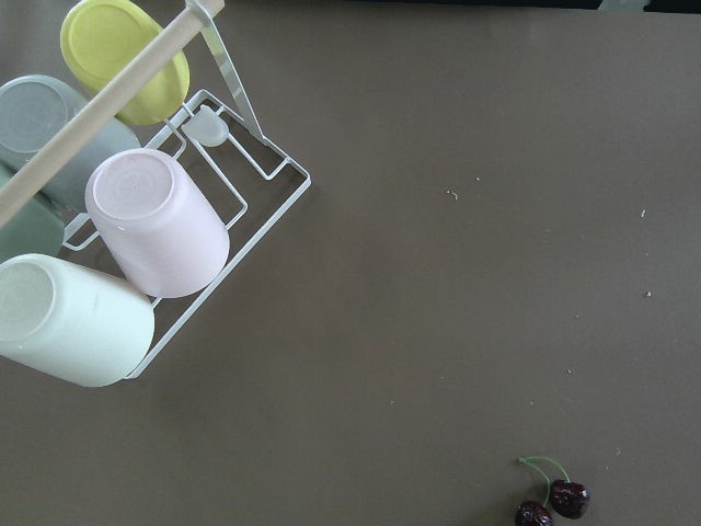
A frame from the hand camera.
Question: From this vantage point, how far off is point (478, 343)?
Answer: 0.424 m.

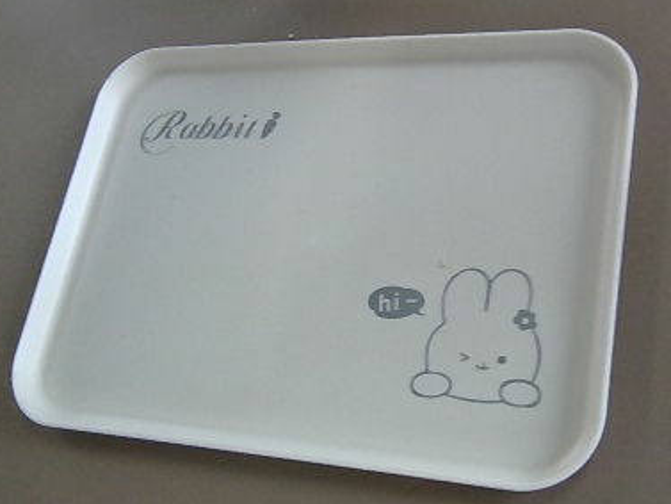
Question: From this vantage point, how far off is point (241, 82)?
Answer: 0.477 m.

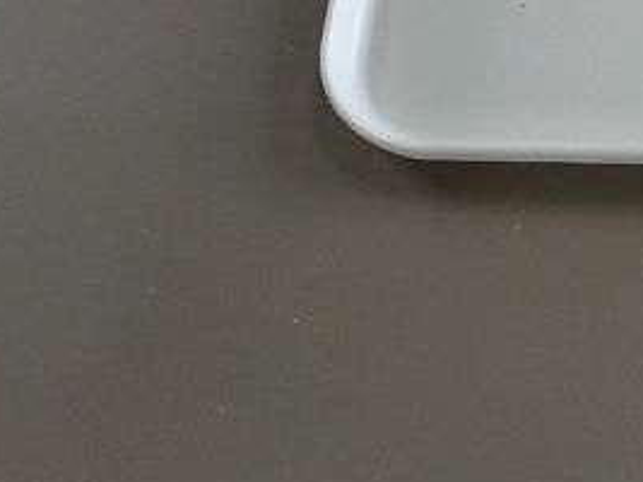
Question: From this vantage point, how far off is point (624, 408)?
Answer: 0.265 m.

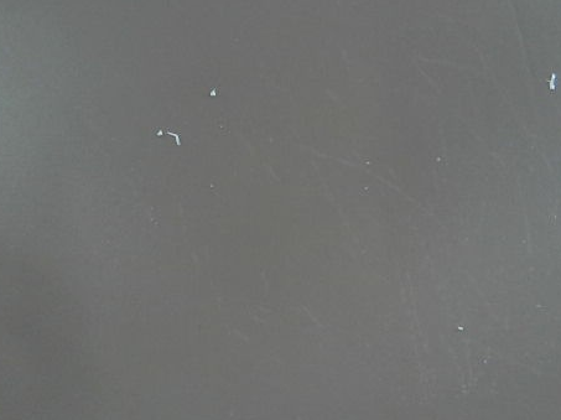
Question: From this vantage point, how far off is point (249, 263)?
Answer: 0.246 m.

